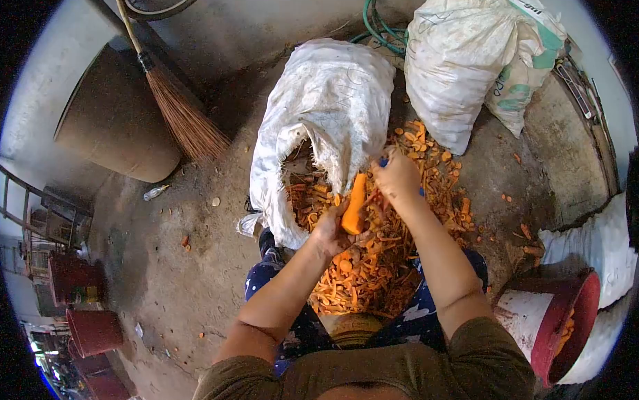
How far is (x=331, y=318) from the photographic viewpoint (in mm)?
794

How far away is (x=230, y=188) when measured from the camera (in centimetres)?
100.5

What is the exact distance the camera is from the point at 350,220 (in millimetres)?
368

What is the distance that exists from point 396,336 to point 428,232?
259mm

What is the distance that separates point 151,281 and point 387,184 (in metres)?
1.449

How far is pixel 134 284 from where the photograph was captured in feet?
3.227

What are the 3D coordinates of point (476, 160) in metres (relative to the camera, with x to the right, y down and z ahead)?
(0.791, -0.201, 0.843)

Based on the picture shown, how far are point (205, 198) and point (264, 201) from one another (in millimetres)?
393

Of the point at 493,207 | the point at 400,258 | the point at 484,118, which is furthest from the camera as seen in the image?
the point at 484,118

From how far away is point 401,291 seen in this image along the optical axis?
72.9 cm

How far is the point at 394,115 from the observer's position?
96.3 centimetres

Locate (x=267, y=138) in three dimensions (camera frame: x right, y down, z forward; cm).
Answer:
(-22.8, -26.6, 88.2)

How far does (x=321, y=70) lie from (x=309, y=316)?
0.870 m

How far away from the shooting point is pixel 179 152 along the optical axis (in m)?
1.074

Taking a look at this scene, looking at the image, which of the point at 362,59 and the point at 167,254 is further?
the point at 167,254

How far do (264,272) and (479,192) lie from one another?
38.45 inches

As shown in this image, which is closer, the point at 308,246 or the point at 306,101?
the point at 308,246

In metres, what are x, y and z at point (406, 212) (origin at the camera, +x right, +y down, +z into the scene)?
(0.142, 0.021, 0.328)

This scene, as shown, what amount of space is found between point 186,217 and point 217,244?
0.270 meters

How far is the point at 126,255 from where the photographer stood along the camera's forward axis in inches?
40.77

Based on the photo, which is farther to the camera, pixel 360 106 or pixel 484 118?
pixel 484 118

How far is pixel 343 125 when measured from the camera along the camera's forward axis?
809mm

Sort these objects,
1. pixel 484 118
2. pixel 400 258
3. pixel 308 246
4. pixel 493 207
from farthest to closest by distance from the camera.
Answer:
pixel 484 118 > pixel 493 207 > pixel 400 258 > pixel 308 246
